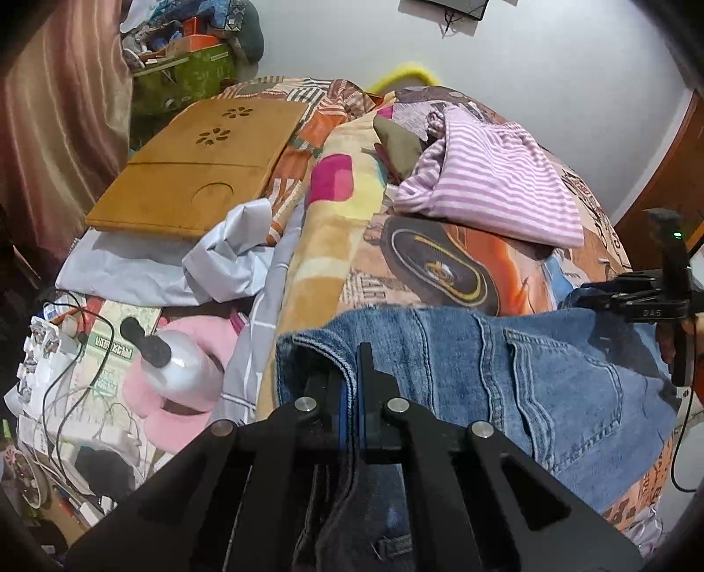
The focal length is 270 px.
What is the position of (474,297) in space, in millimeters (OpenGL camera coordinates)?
(112, -12, -229)

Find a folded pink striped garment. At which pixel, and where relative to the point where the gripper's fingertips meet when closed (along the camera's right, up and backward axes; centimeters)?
[492, 185], offset (17.9, 15.9, -16.3)

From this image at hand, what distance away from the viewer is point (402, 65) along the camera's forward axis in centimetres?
109.9

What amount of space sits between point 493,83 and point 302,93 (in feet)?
3.83

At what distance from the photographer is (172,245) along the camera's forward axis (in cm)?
34.7

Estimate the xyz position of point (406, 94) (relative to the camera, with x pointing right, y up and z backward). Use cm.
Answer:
(16.1, 55.8, -64.5)

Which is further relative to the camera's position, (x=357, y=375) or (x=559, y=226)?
(x=559, y=226)

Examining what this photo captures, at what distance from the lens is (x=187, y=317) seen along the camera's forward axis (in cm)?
31.5

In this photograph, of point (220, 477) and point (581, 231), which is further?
point (581, 231)

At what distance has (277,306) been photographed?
26.6cm

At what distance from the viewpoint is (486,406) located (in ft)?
0.36

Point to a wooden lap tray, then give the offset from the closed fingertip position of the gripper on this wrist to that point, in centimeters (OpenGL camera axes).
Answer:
(198, 167), offset (-27.0, 23.9, -25.6)

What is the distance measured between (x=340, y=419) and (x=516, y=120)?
188.2cm

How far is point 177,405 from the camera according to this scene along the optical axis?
0.27 metres

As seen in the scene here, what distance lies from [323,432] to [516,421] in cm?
10.1

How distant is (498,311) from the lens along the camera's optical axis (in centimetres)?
23.1

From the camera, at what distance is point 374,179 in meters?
0.38

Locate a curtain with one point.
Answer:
[57,110]

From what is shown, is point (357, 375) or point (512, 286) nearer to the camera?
point (357, 375)

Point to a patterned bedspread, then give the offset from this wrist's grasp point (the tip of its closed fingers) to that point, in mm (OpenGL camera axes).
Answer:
(440,263), offset (82, 53, -112)

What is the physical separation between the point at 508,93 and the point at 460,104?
1031 millimetres

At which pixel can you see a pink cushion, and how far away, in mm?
[176, 430], 235 mm
